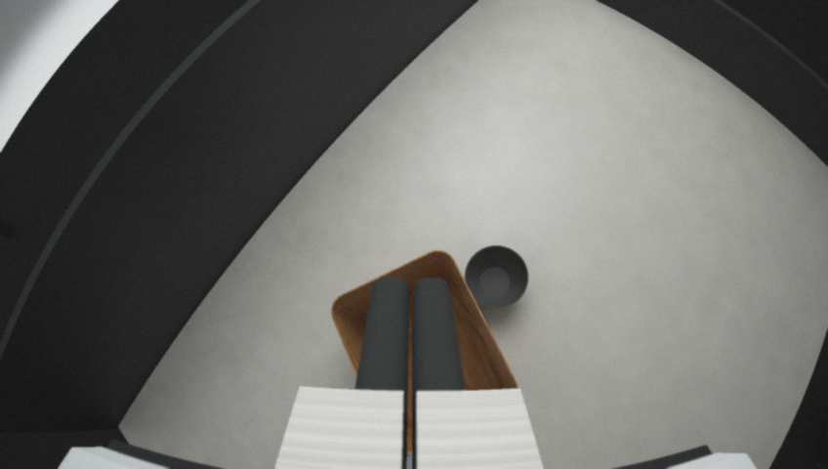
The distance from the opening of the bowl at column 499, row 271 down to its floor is 43 mm.
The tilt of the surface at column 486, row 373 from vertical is 90 deg.
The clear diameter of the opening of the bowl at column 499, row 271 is 91 mm.
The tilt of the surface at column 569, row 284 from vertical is 90 deg.
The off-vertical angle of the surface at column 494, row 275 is 90 deg.
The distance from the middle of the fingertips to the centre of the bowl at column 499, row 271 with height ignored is 113 mm.
